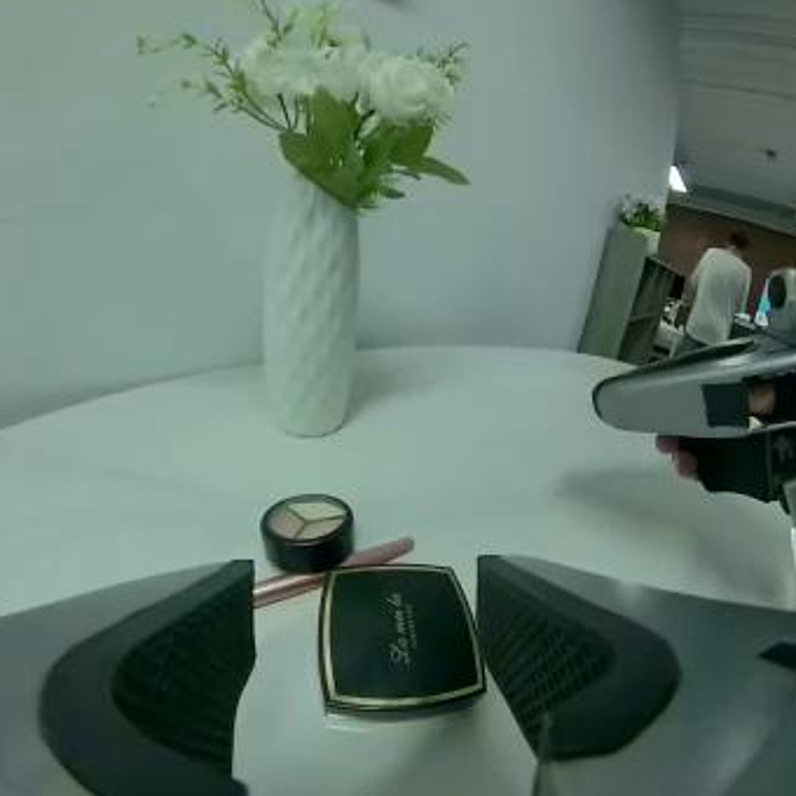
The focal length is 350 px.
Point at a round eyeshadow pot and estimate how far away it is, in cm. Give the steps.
Pixel: (307, 530)
Endpoints: (261, 534), (354, 534)
Size in pixels = 354 − 261 = 93 px
Actual size ≈ 4.7 cm
Depth = focal length × actual size / size in pixels = 350 × 4.7 / 93 = 17.7 cm
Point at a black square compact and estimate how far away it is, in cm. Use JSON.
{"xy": [401, 637], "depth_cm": 12.7}
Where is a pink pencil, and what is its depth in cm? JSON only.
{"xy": [392, 551], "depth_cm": 18.4}
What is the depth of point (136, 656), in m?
0.04
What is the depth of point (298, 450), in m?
0.27
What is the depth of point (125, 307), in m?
0.30
